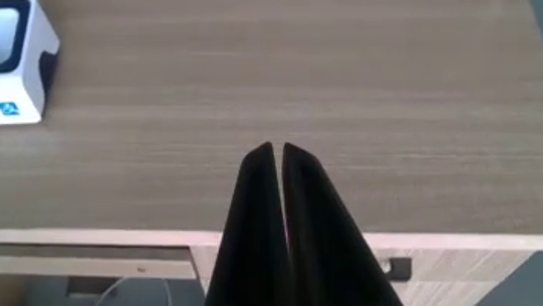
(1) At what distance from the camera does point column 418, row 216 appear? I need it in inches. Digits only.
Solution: 16.6
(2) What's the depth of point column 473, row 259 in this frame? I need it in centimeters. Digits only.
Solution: 49.0
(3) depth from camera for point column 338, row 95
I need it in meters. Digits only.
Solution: 0.495
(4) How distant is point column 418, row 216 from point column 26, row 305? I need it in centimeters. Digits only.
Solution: 97.5
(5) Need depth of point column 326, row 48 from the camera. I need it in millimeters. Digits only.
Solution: 532
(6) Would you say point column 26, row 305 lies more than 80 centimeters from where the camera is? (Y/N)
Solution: Y.
